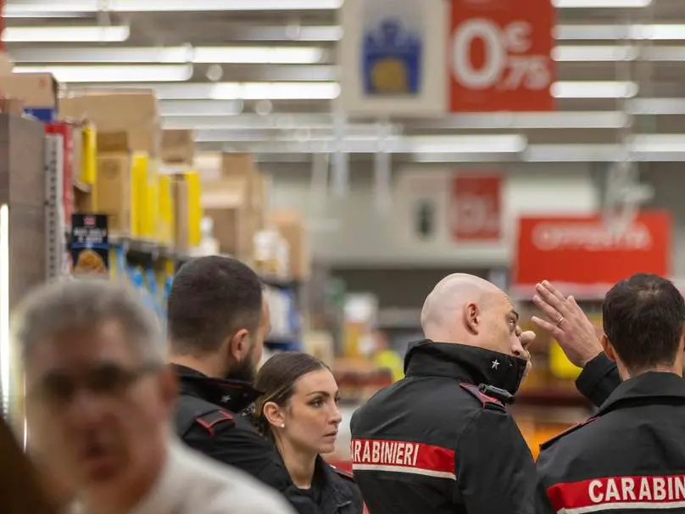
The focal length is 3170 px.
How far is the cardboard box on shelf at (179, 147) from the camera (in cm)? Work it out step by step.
Edges: (177, 128), (177, 164)
Actual span ≈ 20.0 cm
Apparent span = 164 - 128 = 36 px
Depth = focal length · actual span / apparent span = 3170 · 20.0 / 36 = 1761.1 cm
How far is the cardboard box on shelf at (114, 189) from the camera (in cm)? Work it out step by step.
Edges: (111, 153), (112, 235)
Actual span ≈ 34.9 cm
Apparent span = √((112 - 111)² + (235 - 153)²) = 82 px
Depth = focal length · actual span / apparent span = 3170 · 34.9 / 82 = 1349.2 cm
